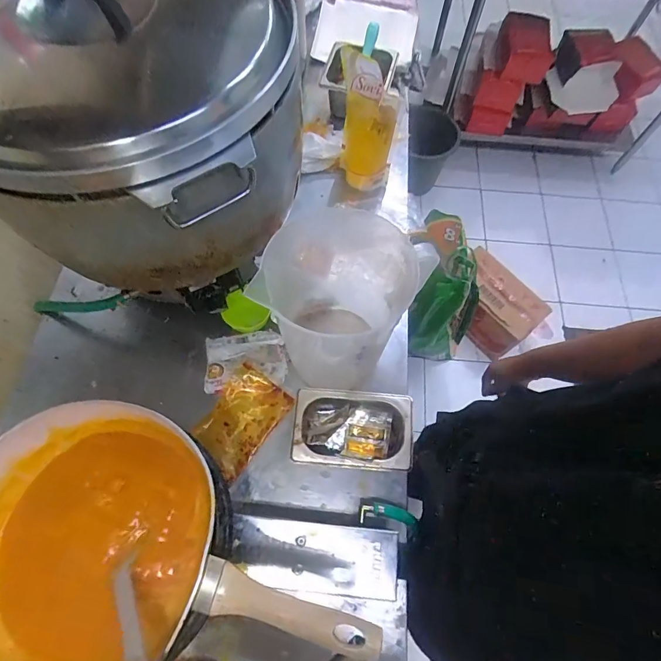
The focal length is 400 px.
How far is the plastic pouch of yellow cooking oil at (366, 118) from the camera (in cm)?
79.1
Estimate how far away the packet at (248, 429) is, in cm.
68.2
